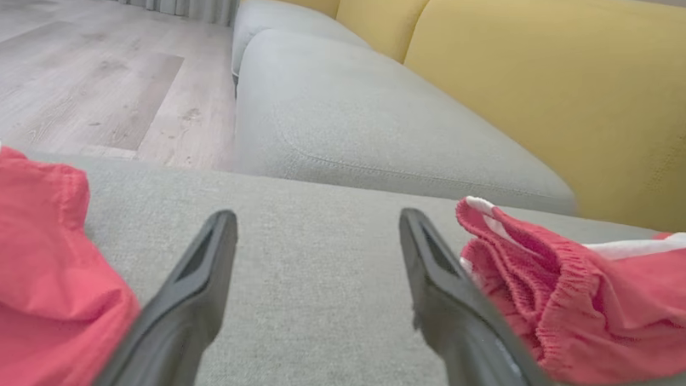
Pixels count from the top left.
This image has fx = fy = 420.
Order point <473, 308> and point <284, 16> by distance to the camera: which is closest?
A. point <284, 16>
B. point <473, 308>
B.

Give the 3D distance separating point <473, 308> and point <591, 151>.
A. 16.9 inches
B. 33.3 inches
B.

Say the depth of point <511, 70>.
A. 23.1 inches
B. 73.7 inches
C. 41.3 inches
C.

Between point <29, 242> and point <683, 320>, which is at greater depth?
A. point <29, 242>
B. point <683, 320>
B.

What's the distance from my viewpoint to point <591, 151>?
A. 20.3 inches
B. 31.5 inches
B.

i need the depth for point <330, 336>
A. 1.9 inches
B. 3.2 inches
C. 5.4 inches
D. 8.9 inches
D.

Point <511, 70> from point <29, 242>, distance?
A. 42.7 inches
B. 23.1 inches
A.

